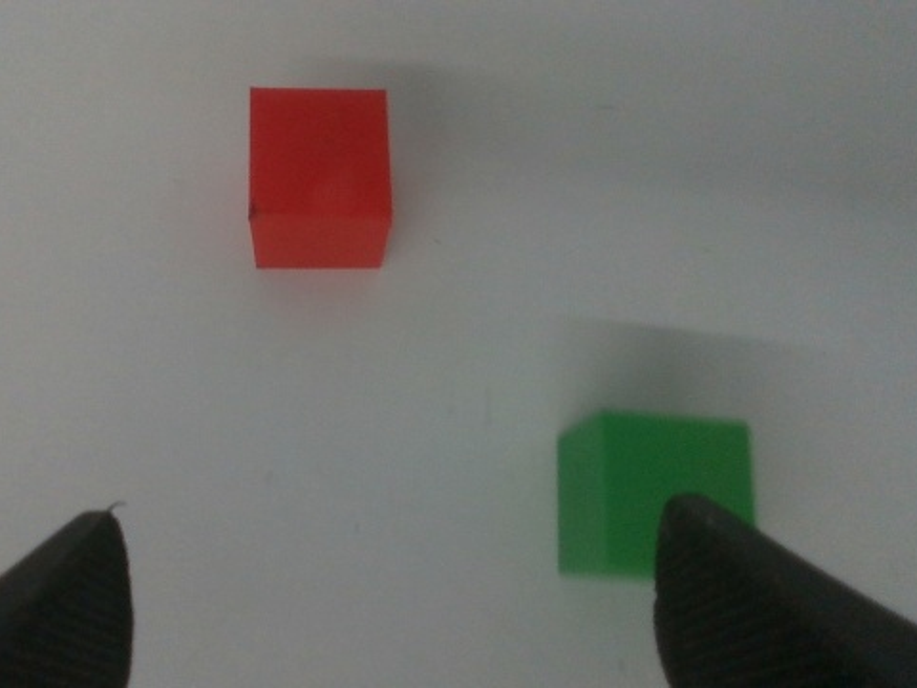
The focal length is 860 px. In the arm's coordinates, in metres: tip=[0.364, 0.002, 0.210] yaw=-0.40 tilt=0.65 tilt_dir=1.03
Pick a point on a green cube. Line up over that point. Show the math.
Green cube: at (639, 457)
Spot straight below the gripper: (336, 571)
Offset right in the image ~ 0.095 m
Offset up in the image ~ 0.030 m
Image right, in the arm's axes = (cos(yaw), sin(yaw)) = (cos(-0.40), sin(-0.40)) = (0.921, -0.389)
Image up, in the arm's axes = (-sin(yaw), cos(yaw)) = (0.389, 0.921)
Move = offset right * image right + offset up * image up = 0.095 * (0.921, -0.389) + 0.030 * (0.389, 0.921) = (0.099, -0.009) m
Target = tip + move = (0.364, 0.002) + (0.099, -0.009) = (0.463, -0.007) m
Length of the move = sqrt(0.099**2 + (-0.009)**2) = 0.099 m
Lined up to begin with (within 0.02 m)? 0.099 >= 0.02, so no
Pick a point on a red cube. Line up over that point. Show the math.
Red cube: at (319, 142)
Spot straight below the gripper: (336, 571)
Offset right in the image ~ -0.002 m
Offset up in the image ~ 0.141 m
Image right, in the arm's axes = (cos(yaw), sin(yaw)) = (cos(-0.40), sin(-0.40)) = (0.921, -0.389)
Image up, in the arm's axes = (-sin(yaw), cos(yaw)) = (0.389, 0.921)
Move = offset right * image right + offset up * image up = -0.002 * (0.921, -0.389) + 0.141 * (0.389, 0.921) = (0.053, 0.131) m
Target = tip + move = (0.364, 0.002) + (0.053, 0.131) = (0.417, 0.133) m
Length of the move = sqrt(0.053**2 + 0.131**2) = 0.141 m
Lined up to begin with (within 0.02 m)? 0.141 >= 0.02, so no
